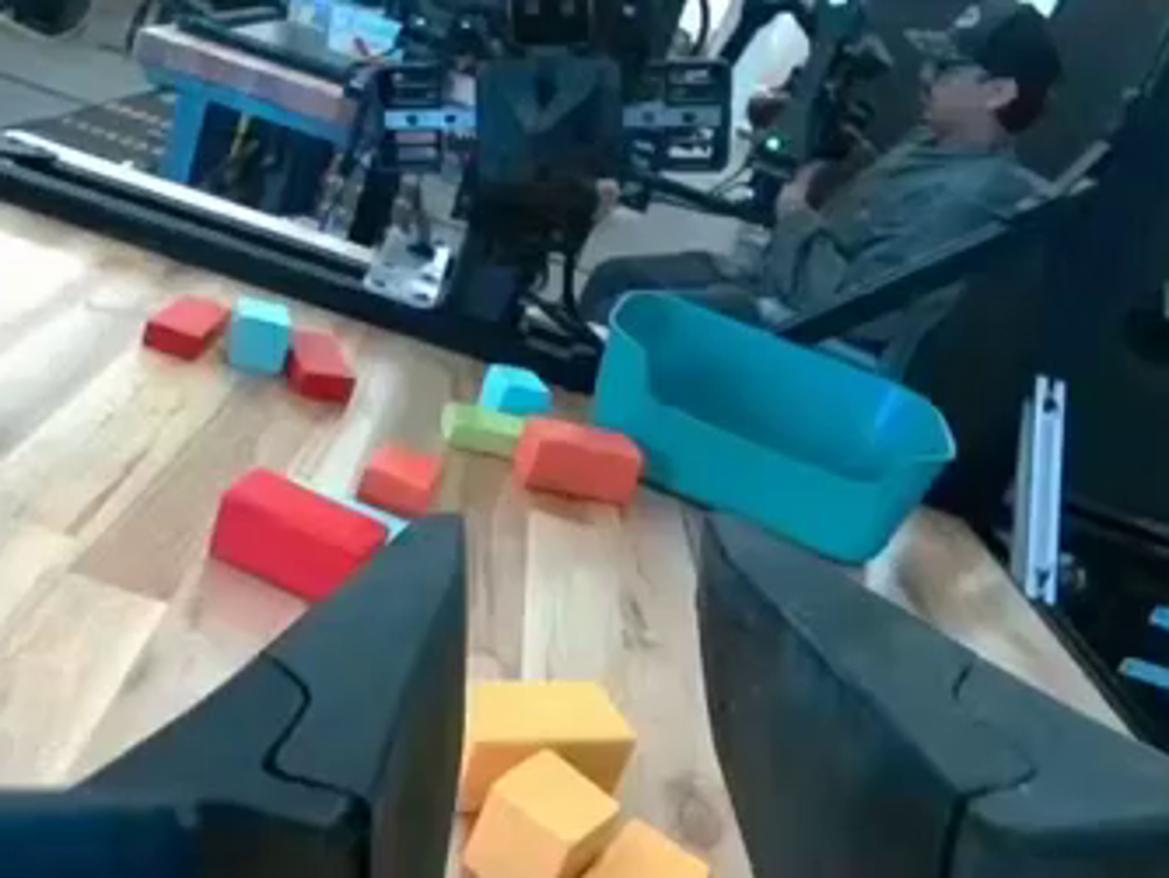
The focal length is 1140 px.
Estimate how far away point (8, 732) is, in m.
0.33
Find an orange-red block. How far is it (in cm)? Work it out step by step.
Location: (579, 463)
Edge pixels: (516, 448), (640, 472)
Size in pixels = sqrt((640 - 516)^2 + (472 - 448)^2) = 126 px
Real size ≈ 6.7 cm
Depth = focal length * real size / size in pixels = 1140 * 6.7 / 126 = 60.6 cm
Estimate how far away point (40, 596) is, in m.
0.39
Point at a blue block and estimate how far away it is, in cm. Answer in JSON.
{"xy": [260, 316], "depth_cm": 62.8}
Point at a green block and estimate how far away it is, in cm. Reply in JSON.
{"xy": [477, 432], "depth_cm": 62.0}
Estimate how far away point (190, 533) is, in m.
0.45
